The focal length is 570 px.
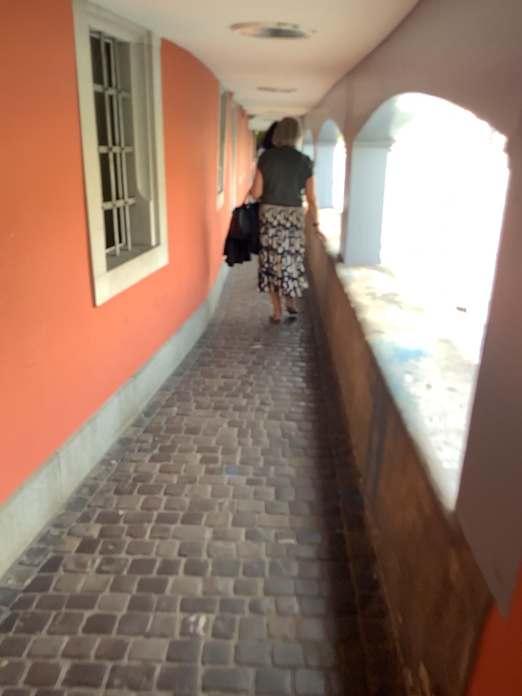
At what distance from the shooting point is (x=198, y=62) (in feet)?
12.1

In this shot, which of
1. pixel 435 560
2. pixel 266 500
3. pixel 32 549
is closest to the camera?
pixel 435 560

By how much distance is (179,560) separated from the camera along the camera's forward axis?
2115 millimetres

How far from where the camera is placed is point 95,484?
2547 mm

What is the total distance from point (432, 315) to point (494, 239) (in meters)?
1.91

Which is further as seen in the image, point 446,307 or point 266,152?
point 266,152

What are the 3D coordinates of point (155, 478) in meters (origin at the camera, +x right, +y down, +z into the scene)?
(-0.48, 0.63, 2.61)

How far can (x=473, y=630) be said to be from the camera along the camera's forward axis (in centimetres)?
119

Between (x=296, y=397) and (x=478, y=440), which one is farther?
(x=296, y=397)

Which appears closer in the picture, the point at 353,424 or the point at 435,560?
the point at 435,560

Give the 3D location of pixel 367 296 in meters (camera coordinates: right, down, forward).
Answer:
(0.64, -0.26, 3.41)

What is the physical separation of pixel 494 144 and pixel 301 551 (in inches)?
71.5

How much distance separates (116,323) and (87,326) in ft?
1.14

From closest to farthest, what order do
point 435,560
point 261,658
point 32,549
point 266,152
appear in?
point 435,560
point 261,658
point 32,549
point 266,152

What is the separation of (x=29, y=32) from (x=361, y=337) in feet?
6.47

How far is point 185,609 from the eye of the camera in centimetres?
190

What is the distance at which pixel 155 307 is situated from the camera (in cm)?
342

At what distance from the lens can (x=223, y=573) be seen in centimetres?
206

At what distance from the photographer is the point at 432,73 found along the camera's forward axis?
1831 millimetres

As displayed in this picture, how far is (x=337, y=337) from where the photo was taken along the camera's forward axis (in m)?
3.29

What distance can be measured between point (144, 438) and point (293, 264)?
220 cm

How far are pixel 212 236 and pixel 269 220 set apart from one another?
47cm

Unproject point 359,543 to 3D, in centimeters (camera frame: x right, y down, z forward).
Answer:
(38, 79, 223)
